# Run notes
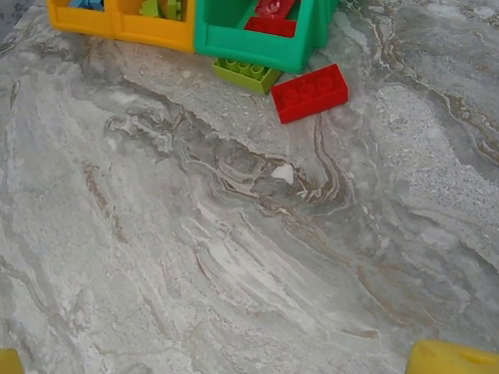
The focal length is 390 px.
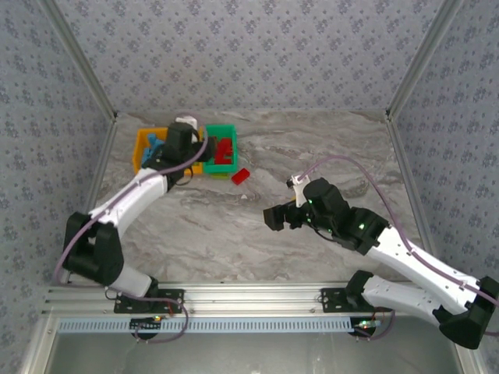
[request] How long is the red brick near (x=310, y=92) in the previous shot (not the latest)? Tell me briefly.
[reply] Best guess, 6.6cm.
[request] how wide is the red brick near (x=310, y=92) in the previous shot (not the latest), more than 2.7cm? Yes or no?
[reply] yes
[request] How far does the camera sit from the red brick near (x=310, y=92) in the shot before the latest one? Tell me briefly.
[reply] Estimated at 35.9cm.
